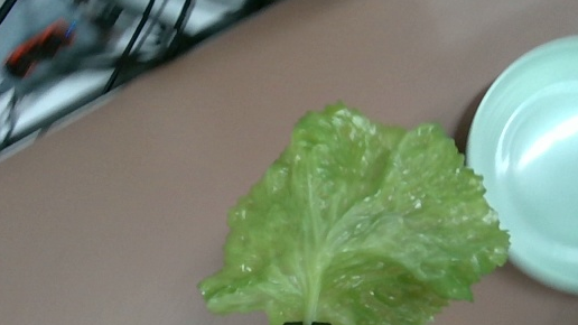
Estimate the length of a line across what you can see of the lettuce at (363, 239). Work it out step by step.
Physical span ≈ 9.4 cm
Endpoints: (302, 321), (445, 134)
Span in the image = √((445 - 302)² + (321 - 134)²) = 235 px
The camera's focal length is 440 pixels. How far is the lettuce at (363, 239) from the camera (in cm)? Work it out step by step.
Distance = focal length · physical span / span in the image = 440 · 9.4 / 235 = 17.6 cm
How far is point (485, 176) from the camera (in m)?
0.340
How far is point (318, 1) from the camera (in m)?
0.380
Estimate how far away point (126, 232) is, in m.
0.369
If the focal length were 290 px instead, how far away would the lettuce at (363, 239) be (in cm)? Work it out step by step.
Distance = focal length · physical span / span in the image = 290 · 9.4 / 235 = 11.6 cm
